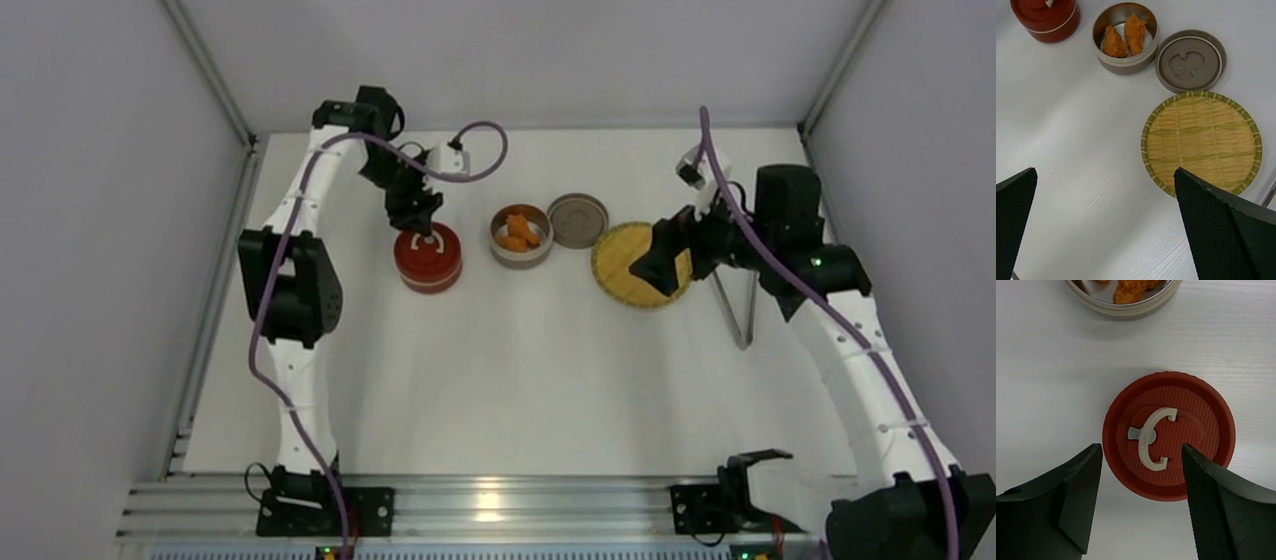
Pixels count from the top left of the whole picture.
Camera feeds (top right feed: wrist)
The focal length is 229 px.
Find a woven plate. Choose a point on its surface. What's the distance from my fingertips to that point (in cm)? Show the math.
Where the fingertips would meet: pixel (1103, 172), depth ~ 14.9 cm
Woven plate: pixel (1202, 142), depth ~ 36.3 cm
Forward = object depth - fingertip depth = 36.3 - 14.9 = 21.4 cm
Right of the fingertips ~ 15.1 cm
Down from the fingertips ~ -1.8 cm
Straight-line distance = sqrt(forward**2 + right**2 + down**2) = sqrt(21.4**2 + 15.1**2 + (-1.8)**2) = 26.3 cm
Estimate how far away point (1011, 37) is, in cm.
47.6
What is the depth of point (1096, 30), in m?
0.393
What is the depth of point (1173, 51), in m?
0.405
